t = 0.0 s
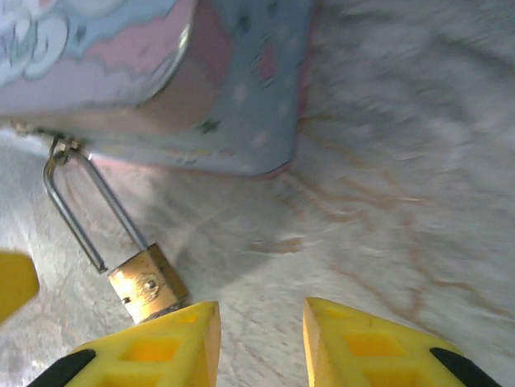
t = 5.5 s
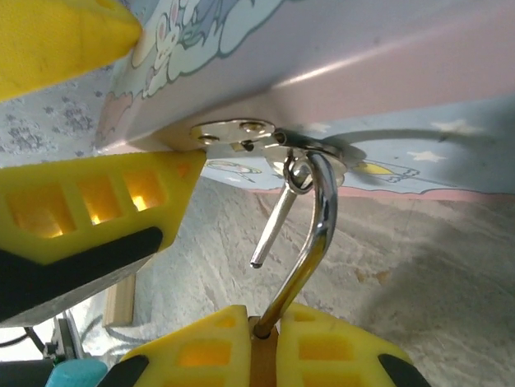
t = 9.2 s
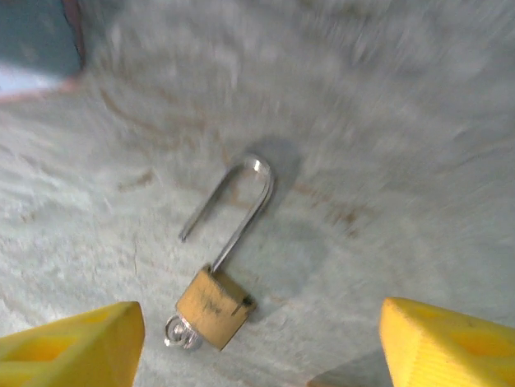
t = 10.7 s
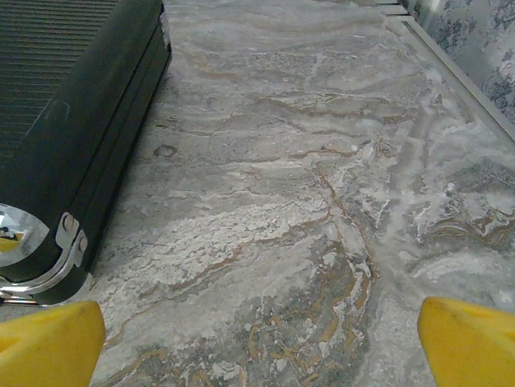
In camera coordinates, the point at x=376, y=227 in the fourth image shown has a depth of 0.179 metres.
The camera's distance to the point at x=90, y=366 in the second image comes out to 0.248 metres.
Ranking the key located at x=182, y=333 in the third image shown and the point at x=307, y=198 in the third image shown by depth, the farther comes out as the key located at x=182, y=333 in the third image shown.
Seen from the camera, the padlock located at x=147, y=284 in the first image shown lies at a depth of 0.132 metres.
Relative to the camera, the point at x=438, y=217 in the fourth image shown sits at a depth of 0.186 metres.
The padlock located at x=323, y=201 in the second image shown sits 0.065 metres from the camera.
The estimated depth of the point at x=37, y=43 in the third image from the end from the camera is 0.082 metres.
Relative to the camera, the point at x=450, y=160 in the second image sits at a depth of 0.064 metres.
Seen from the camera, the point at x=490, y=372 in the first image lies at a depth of 0.091 metres.
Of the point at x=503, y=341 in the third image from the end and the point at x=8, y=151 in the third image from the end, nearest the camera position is the point at x=503, y=341 in the third image from the end.
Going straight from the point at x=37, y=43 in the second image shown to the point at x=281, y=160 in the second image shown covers 0.069 metres.
